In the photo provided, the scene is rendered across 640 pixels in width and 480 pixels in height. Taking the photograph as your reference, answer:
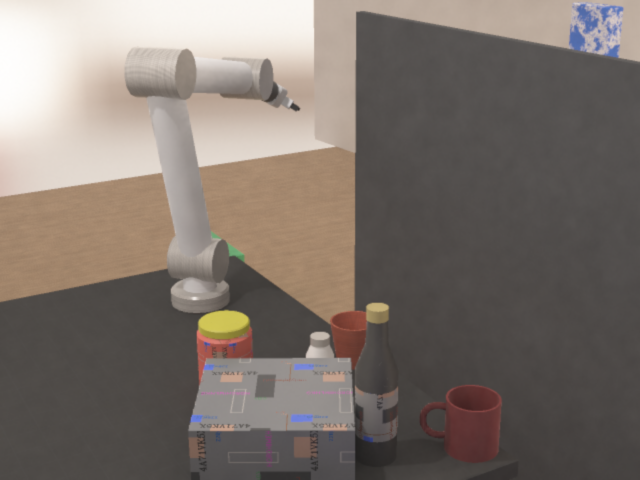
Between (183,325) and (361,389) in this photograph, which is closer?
(361,389)

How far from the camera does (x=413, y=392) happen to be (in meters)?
1.55

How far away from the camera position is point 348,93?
21.188ft

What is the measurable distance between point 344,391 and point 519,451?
2.174 feet

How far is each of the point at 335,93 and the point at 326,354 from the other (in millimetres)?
5221

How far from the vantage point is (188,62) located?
5.344 ft

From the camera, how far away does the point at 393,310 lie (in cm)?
221.1

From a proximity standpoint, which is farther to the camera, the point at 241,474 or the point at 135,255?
the point at 135,255

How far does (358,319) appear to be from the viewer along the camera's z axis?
5.454 ft

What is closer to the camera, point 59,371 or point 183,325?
point 59,371

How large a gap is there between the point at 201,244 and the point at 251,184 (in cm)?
405.5

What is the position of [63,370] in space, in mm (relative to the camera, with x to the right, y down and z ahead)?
(-434, 221, 1631)

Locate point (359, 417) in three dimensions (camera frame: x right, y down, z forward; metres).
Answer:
(0.055, 0.246, 1.337)

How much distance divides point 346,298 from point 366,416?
287.1 cm

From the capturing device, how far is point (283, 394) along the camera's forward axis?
1360 mm

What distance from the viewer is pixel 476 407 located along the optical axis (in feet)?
4.63

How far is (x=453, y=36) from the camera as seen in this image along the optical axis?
6.044ft

